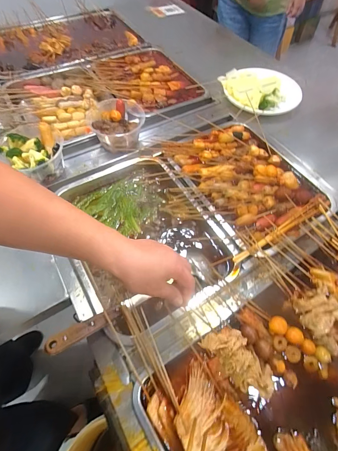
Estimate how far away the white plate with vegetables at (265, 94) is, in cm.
91.3
